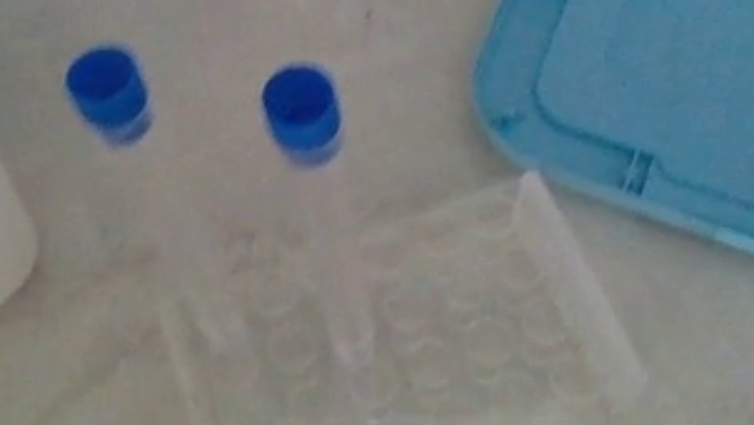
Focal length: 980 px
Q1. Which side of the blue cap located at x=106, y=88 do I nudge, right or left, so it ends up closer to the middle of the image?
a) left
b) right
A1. a

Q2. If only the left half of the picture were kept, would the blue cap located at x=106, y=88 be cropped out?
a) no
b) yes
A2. a

